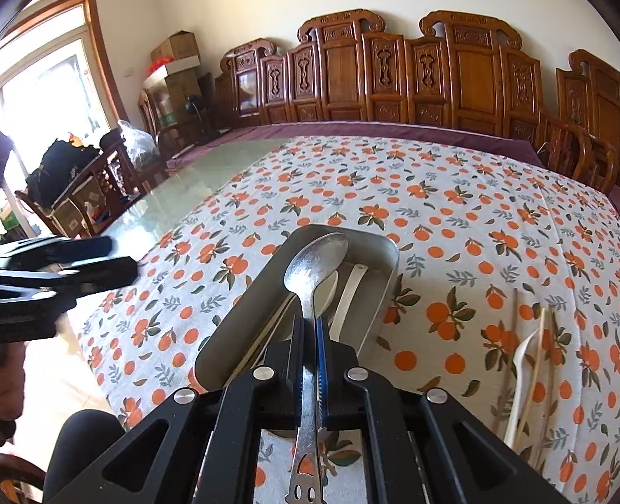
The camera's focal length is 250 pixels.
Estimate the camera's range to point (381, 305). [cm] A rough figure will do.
about 20 centimeters

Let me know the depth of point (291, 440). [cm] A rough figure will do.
about 17 centimeters

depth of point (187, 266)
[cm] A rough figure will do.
about 37 centimeters

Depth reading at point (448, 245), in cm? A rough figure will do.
about 30 centimeters

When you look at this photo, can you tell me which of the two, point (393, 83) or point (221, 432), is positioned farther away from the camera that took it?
point (393, 83)

